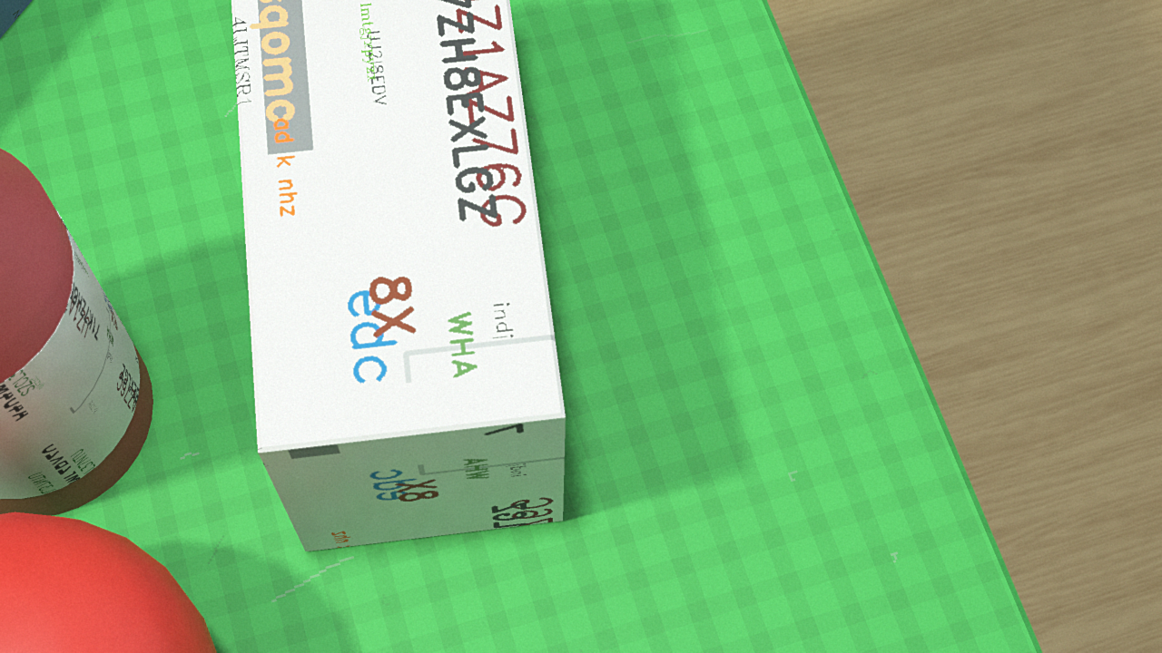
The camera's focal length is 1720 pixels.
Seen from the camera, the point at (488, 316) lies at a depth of 34 cm.
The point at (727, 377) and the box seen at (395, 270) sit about 10 cm from each other.
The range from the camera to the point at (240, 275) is 42 cm.
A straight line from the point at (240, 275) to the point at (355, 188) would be 8 cm long.
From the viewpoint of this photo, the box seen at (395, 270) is 34 cm away.
